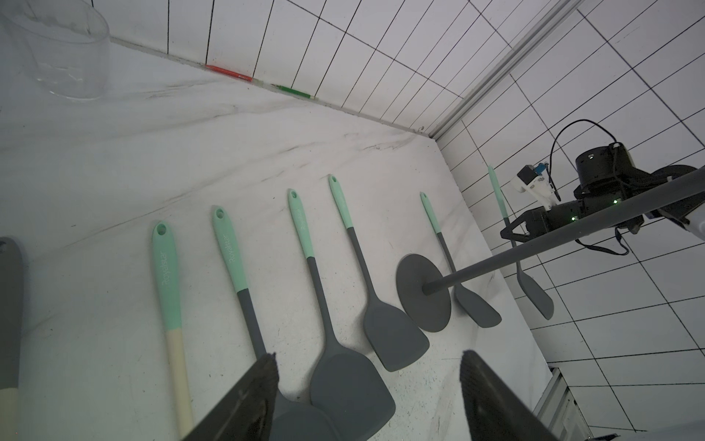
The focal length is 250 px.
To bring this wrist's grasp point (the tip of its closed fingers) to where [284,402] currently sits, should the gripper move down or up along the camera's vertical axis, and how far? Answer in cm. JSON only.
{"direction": "down", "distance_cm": 13.3}

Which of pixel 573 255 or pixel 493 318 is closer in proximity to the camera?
pixel 493 318

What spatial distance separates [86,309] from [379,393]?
1.002 ft

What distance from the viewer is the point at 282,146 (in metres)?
0.43

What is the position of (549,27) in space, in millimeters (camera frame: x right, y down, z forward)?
(454, -450, 607)

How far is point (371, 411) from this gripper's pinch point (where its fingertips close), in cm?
25.1

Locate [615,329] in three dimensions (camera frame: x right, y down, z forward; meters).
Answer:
(0.548, 0.222, 0.539)

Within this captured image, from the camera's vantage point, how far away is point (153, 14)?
1.164 feet

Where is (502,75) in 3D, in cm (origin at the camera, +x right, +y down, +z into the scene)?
(38.9, -38.9, 70.0)

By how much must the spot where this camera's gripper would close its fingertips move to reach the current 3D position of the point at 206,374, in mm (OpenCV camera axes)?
(-156, 90, 148)

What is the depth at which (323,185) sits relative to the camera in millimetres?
446

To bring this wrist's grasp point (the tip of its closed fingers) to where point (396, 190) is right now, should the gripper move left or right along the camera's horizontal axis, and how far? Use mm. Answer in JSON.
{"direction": "right", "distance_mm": 74}

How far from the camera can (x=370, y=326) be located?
1.189ft

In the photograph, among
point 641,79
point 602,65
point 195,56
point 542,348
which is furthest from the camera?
point 542,348

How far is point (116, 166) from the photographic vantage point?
0.27 meters

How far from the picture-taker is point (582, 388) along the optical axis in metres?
0.58

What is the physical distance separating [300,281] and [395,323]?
162 millimetres

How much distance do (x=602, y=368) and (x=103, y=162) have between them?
945mm

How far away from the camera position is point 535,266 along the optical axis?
65.2 cm

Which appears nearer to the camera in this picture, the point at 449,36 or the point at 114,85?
the point at 114,85

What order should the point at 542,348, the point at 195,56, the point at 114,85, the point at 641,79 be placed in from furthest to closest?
the point at 542,348 → the point at 641,79 → the point at 195,56 → the point at 114,85

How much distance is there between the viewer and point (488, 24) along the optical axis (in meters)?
0.58

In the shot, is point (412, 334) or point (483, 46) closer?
point (412, 334)

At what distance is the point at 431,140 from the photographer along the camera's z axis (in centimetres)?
82.9

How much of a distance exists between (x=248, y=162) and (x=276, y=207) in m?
0.08

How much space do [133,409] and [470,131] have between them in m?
0.88

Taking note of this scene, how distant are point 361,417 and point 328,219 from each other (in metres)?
0.26
